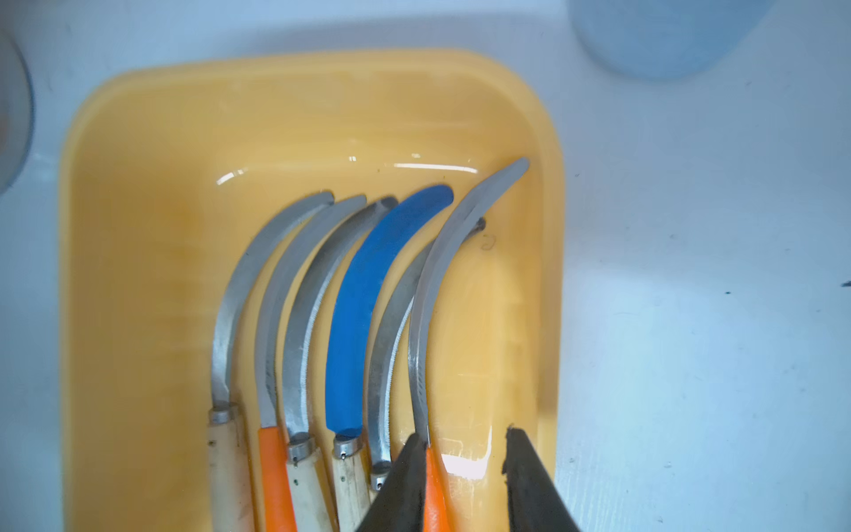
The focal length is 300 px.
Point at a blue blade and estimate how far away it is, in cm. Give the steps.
Location: (418, 209)
Edges: (326, 421), (416, 192)
Apparent size = √((416 - 326)² + (421 - 192)²) = 246 px
Actual size ≈ 14.2 cm
Distance from the camera = focal length · actual size / apparent size = 300 · 14.2 / 246 = 17.3 cm
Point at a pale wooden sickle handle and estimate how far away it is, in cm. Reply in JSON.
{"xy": [232, 505], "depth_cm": 19.6}
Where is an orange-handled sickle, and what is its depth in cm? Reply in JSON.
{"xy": [273, 451], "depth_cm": 19.4}
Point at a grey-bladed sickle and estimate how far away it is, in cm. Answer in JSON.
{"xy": [306, 207], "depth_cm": 18.5}
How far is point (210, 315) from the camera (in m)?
0.199
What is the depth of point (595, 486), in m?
0.174
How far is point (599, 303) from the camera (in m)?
0.172
